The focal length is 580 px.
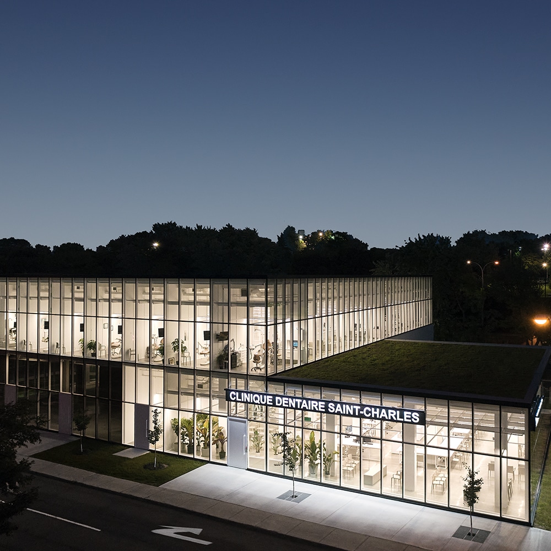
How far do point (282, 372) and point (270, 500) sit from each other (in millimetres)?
7159

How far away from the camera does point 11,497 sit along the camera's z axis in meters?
25.4

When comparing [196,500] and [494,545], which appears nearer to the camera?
[494,545]

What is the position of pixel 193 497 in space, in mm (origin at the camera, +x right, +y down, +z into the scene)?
(-3583, 9711, 25469)

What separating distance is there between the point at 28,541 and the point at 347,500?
41.8ft

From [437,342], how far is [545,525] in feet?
68.0

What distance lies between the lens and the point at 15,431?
68.8 ft

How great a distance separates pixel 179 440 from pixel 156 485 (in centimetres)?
461

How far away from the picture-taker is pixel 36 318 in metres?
36.5

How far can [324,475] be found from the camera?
27094 mm

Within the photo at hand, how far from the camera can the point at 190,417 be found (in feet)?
103

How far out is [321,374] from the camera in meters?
30.4

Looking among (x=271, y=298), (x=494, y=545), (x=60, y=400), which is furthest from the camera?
(x=60, y=400)

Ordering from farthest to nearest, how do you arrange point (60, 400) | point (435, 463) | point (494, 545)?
1. point (60, 400)
2. point (435, 463)
3. point (494, 545)

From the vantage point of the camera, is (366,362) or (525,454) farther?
(366,362)

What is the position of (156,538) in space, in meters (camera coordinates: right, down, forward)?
(-4.40, 9.69, 21.47)

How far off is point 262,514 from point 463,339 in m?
57.8

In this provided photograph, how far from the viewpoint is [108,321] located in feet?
111

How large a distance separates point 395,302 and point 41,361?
87.0 feet

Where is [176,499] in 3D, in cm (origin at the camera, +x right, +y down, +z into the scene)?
(-428, 969, 2516)

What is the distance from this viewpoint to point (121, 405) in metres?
33.4

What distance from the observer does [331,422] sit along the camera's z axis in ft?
89.5
